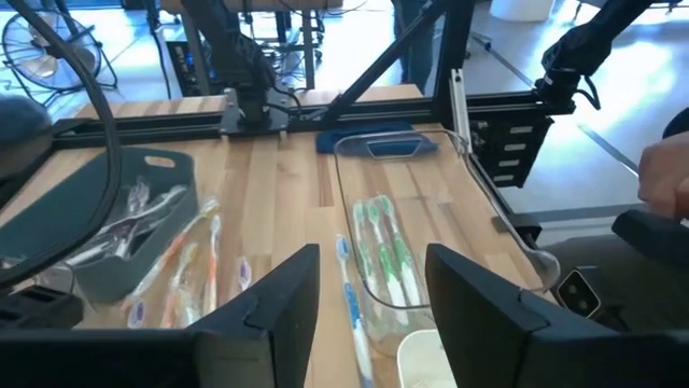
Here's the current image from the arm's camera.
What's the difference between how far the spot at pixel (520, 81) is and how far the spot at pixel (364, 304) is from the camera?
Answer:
about 237.0 cm
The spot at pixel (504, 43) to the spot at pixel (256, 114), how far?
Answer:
about 357.3 cm
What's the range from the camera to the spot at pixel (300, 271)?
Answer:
about 8.2 cm
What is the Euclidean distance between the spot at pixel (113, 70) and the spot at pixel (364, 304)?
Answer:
about 346.8 cm
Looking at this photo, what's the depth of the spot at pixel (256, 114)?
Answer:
about 64.2 cm
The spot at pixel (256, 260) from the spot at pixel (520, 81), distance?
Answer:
about 293.3 cm
